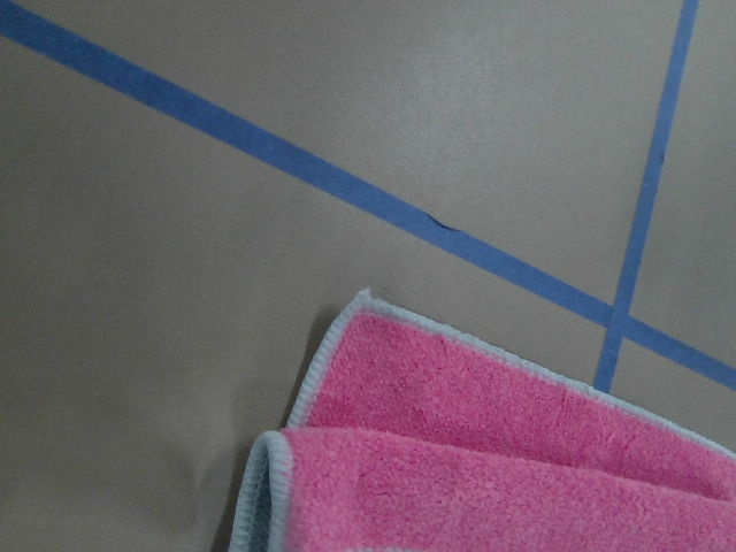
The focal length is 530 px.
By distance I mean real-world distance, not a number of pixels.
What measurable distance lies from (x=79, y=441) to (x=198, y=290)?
5.4 centimetres

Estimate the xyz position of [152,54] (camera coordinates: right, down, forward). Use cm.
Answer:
(-6.7, -7.0, 16.6)

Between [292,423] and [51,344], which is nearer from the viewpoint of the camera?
[51,344]

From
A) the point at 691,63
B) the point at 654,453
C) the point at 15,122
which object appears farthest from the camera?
the point at 691,63

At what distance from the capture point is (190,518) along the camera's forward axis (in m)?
0.16

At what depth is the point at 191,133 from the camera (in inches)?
6.69

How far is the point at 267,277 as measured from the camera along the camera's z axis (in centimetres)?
17.7

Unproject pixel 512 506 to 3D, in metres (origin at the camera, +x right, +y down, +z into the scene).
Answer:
(0.051, 0.080, 0.188)

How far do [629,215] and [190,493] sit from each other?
0.699ft

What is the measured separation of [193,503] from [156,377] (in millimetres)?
41

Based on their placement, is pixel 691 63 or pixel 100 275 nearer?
pixel 100 275

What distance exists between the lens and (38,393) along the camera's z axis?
5.91 inches

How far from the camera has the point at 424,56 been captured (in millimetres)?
205

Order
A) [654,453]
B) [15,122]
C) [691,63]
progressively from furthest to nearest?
[691,63]
[654,453]
[15,122]

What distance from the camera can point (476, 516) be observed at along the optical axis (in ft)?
0.59

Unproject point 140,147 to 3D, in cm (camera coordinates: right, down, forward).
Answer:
(-7.0, -4.0, 16.4)

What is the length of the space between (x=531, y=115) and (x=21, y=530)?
22.8 centimetres

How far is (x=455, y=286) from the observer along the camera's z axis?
20.6 centimetres

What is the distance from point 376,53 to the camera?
0.20m

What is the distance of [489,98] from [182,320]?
0.15 metres

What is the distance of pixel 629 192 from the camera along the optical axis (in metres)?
0.24

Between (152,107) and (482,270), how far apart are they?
0.429ft
